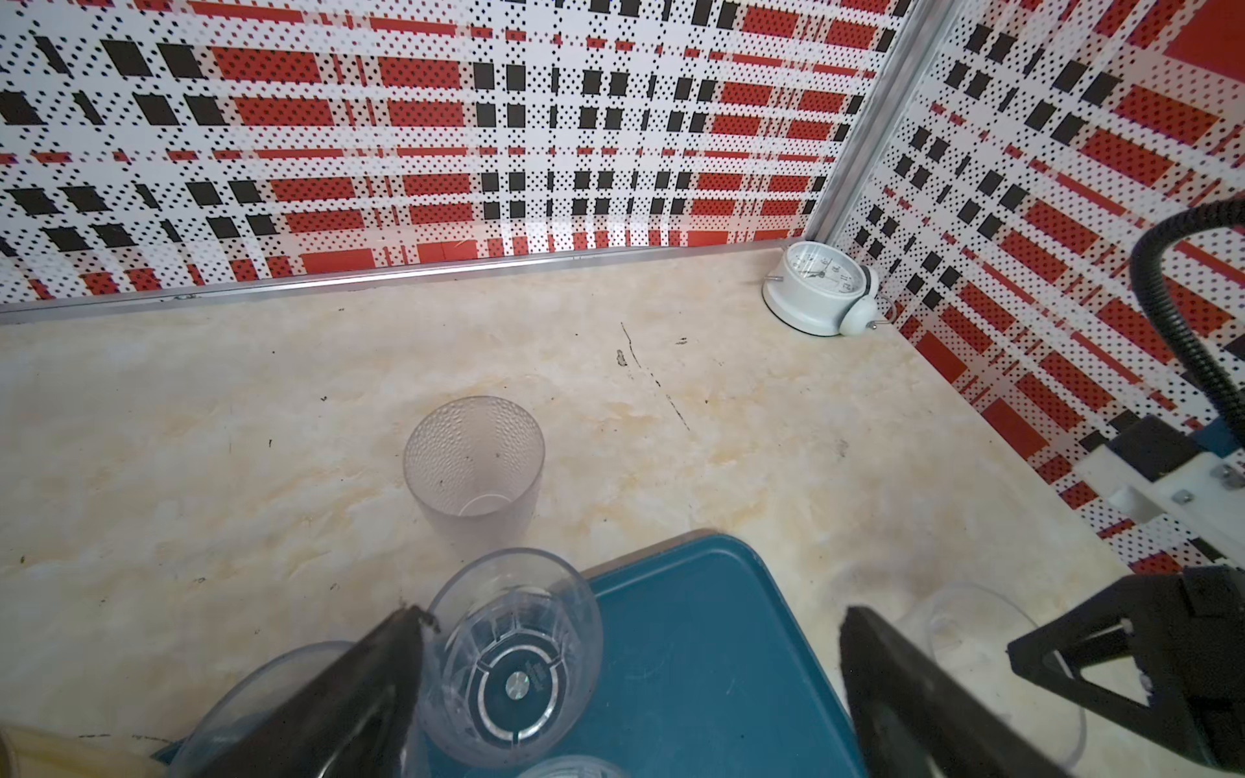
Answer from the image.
> Can you tell whether the white alarm clock is broader than 21 centimeters?
no
> The white alarm clock — depth (centimeters)?
50.4 centimeters
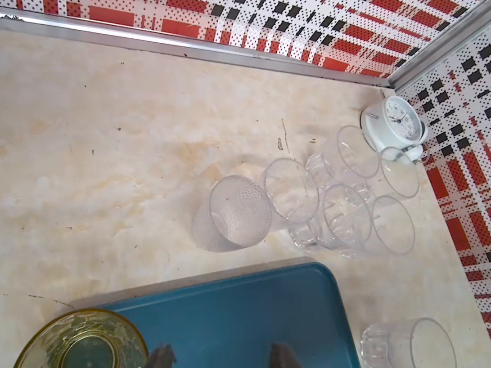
> Can you tell whether the clock is broader than 20 centimeters?
no
> The clock — depth (centimeters)?
59.0 centimeters
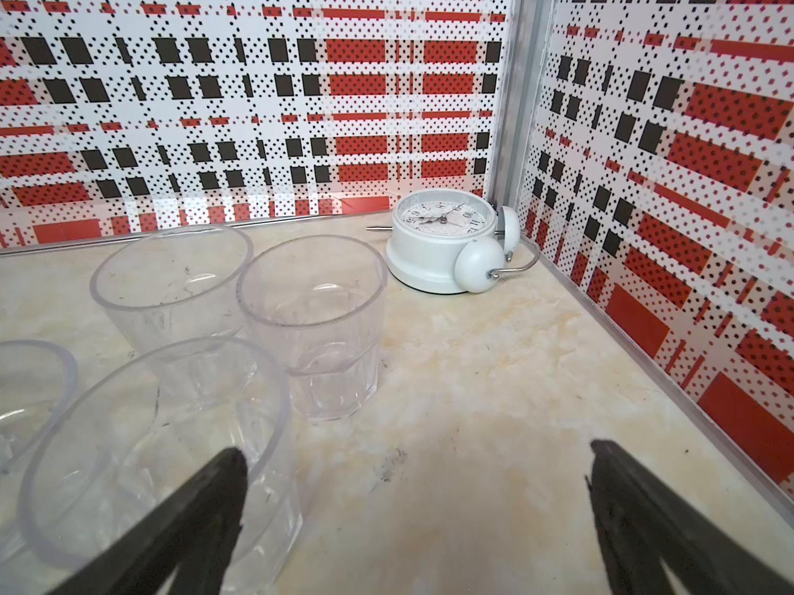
> The clock — depth (centimeters)?
31.7 centimeters
